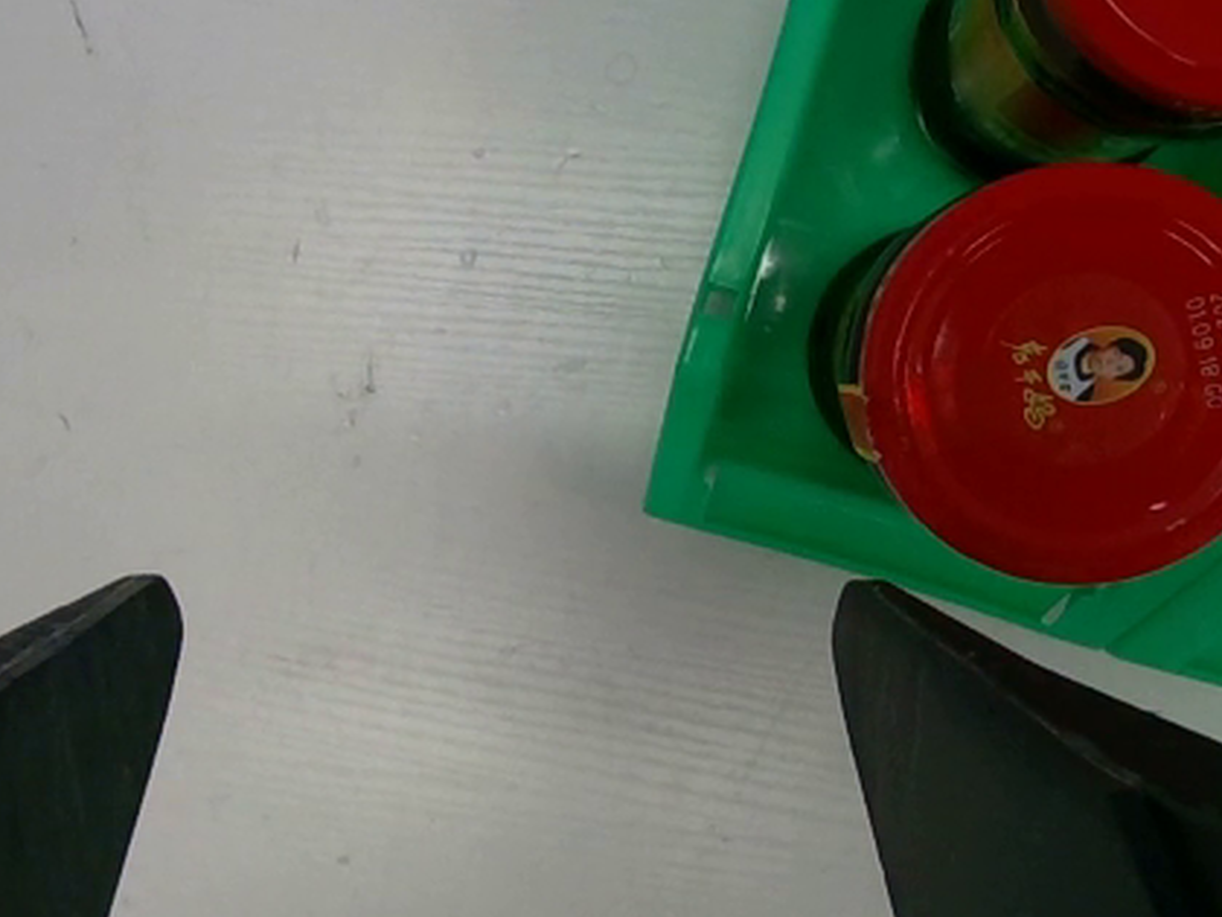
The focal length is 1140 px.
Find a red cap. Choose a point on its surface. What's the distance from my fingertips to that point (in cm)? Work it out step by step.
Where the fingertips would meet: at (504, 601), depth ≈ 14.9 cm
Red cap: at (1086, 353), depth ≈ 17.3 cm
Forward = object depth − fingertip depth = 17.3 − 14.9 = 2.4 cm
Right of the fingertips ≈ 8.8 cm
Down from the fingertips ≈ -3.5 cm
Straight-line distance = √(forward² + right² + down²) = √(2.4² + 8.8² + (-3.5)²) = 9.8 cm
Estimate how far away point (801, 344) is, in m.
0.304
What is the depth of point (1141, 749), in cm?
8.8
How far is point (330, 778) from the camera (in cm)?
34.6
